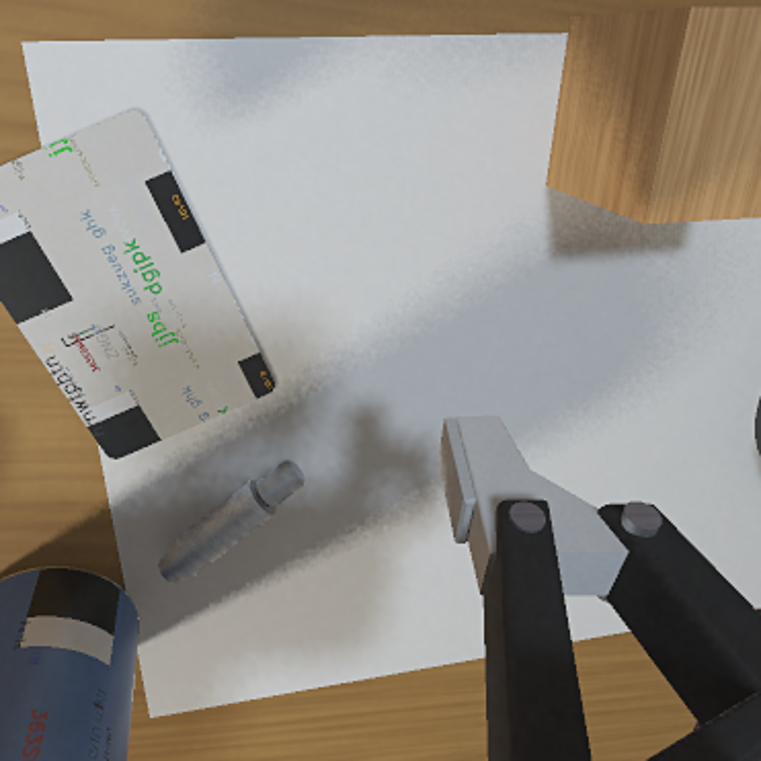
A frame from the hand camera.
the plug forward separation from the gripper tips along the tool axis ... 0.043 metres.
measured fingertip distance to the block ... 0.125 metres.
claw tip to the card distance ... 0.071 metres.
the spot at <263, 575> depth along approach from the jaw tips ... 0.049 metres.
